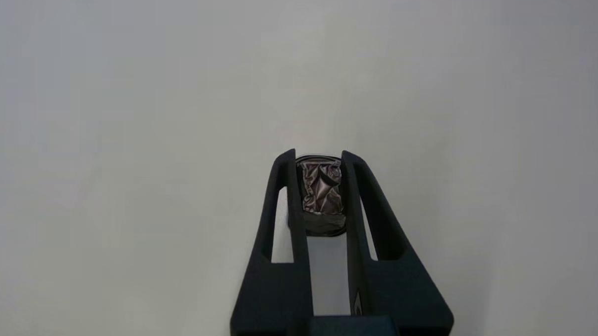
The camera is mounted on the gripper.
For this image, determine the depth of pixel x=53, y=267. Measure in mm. about 152 mm
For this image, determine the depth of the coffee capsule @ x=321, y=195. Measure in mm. about 121 mm
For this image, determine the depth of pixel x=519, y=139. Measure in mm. about 161 mm
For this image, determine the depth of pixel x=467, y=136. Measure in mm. about 162 mm
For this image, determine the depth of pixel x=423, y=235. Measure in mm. about 151 mm
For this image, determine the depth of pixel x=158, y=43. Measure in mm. about 178 mm
